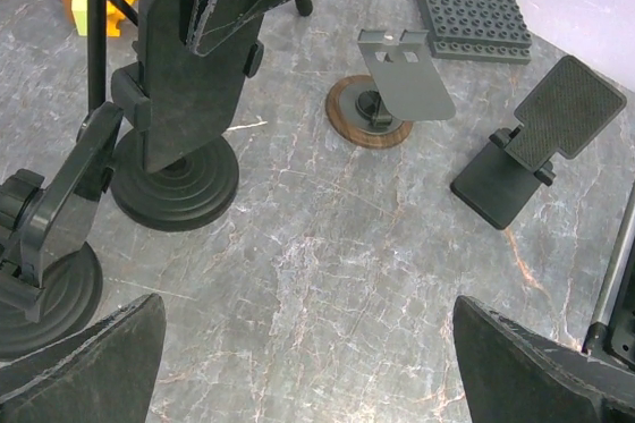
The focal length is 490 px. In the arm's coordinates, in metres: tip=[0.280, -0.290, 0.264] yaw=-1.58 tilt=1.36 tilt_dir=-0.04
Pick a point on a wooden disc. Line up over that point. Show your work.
Wooden disc: at (364, 138)
Going straight down, the gripper lands at: (259, 421)
Offset right in the image ≈ 0.091 m
Offset up in the image ≈ 0.270 m
Image right, in the arm's axes = (cos(yaw), sin(yaw)) = (cos(-1.58), sin(-1.58)) = (-0.009, -1.000)
Image up, in the arm's axes = (-sin(yaw), cos(yaw)) = (1.000, -0.009)
Move = offset right × image right + offset up × image up = 0.091 × (-0.009, -1.000) + 0.270 × (1.000, -0.009) = (0.269, -0.093) m
New position = tip + move = (0.280, -0.290) + (0.269, -0.093) = (0.549, -0.383) m
Length of the move = √(0.269² + (-0.093)²) = 0.285 m
Lined up before the move (within 0.02 m)? 0.285 ≥ 0.02, so no
